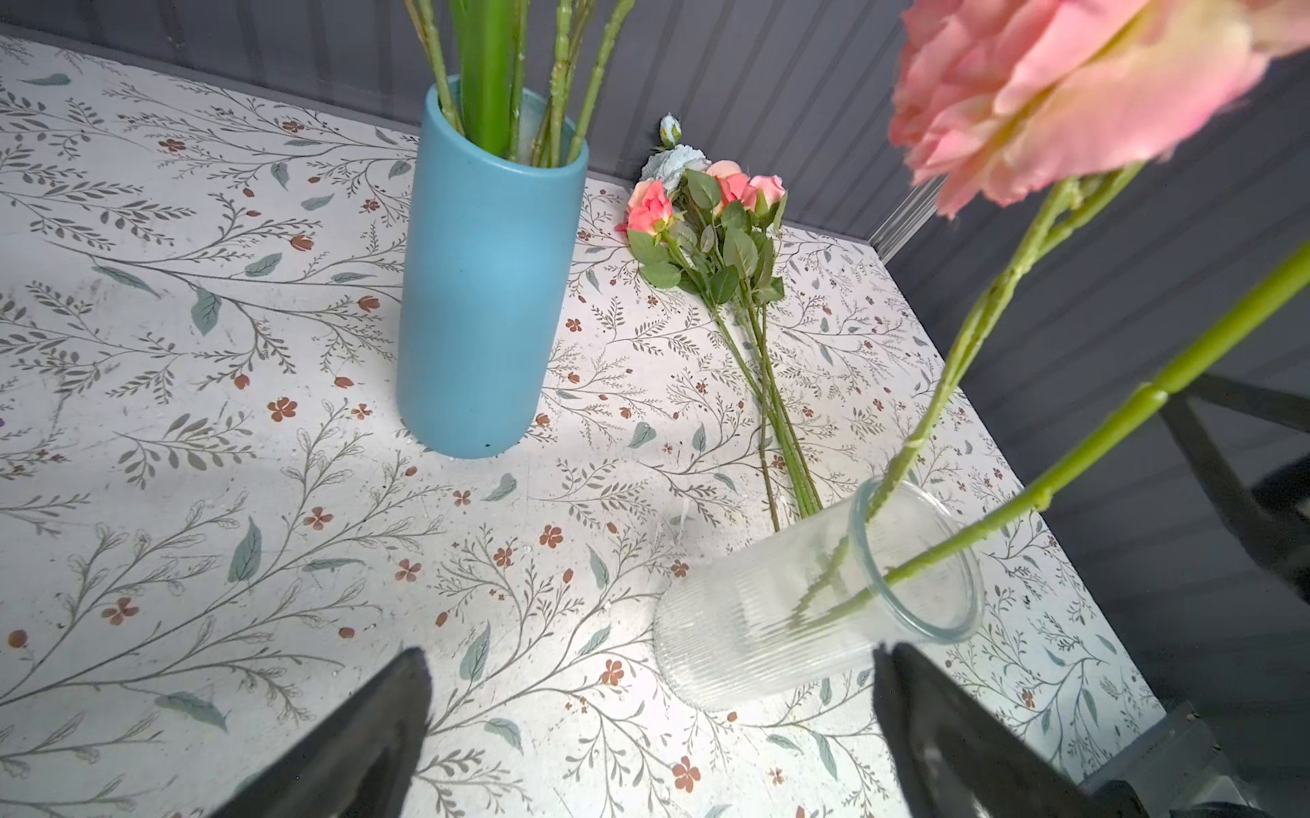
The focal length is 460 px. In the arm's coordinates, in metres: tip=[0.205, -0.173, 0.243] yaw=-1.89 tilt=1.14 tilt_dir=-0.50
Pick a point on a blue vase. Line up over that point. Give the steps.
Blue vase: pixel (493, 211)
Spot straight below the gripper: (497, 742)
Error right in the picture ≈ -0.062 m
Error up in the picture ≈ 0.168 m
Picture right, in the arm's axes = (cos(yaw), sin(yaw)) = (cos(-1.89), sin(-1.89)) = (-0.314, -0.949)
Picture up, in the arm's axes = (-sin(yaw), cos(yaw)) = (0.949, -0.314)
Move = error right × picture right + error up × picture up = -0.062 × (-0.314, -0.949) + 0.168 × (0.949, -0.314) = (0.179, 0.006) m
Target = tip + move = (0.205, -0.173) + (0.179, 0.006) = (0.384, -0.167) m
Distance to move = √(0.179² + 0.006²) = 0.179 m
Lined up before moving (within 0.02 m)? 0.179 ≥ 0.02, so no
